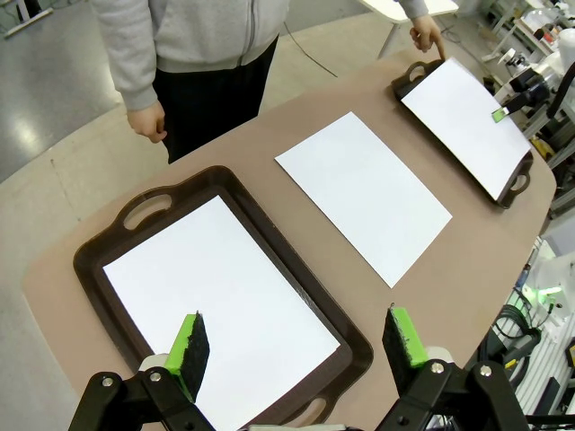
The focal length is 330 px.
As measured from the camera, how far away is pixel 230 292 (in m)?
0.451

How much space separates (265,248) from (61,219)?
1.283 metres

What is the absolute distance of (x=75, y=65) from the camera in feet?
5.373

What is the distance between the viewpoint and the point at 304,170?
561mm

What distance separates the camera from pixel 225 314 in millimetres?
437

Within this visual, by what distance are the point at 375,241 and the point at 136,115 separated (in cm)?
49.4

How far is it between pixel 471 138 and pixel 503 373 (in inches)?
27.38

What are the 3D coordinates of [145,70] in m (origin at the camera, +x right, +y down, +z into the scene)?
(-0.249, -0.260, 0.494)

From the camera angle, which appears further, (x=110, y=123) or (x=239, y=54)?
(x=110, y=123)

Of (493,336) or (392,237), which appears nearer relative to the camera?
(392,237)

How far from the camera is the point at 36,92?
150.5 cm

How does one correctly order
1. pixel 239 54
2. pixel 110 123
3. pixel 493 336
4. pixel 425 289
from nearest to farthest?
1. pixel 425 289
2. pixel 239 54
3. pixel 493 336
4. pixel 110 123

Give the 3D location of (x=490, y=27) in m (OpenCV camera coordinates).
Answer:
(2.692, -2.523, 3.147)

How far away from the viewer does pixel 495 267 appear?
0.567m

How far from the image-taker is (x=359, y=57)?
2128 mm

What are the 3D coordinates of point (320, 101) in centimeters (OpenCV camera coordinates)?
(6.7, -23.8, 63.3)

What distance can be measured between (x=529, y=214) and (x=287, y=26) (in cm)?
212.2

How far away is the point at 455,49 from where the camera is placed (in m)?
2.570

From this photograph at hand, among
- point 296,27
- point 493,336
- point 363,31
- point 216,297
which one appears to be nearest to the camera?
point 216,297

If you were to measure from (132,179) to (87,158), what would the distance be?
299 millimetres

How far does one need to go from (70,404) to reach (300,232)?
4.152ft

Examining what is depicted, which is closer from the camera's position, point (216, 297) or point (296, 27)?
point (216, 297)

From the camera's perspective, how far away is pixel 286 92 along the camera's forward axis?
6.072 feet
